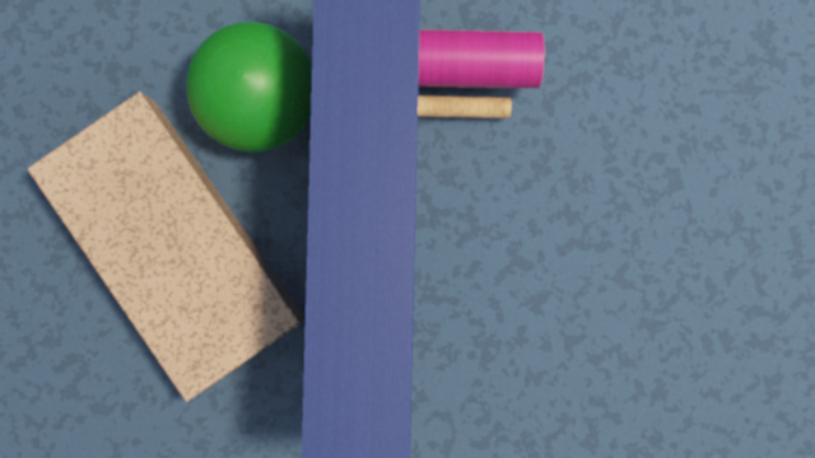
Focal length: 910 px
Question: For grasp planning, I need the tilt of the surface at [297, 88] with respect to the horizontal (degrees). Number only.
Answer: 53

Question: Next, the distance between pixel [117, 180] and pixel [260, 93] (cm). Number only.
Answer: 9.3

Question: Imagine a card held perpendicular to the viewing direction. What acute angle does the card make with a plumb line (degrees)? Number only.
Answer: 88

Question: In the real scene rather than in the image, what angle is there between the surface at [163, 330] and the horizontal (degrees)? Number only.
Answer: 0

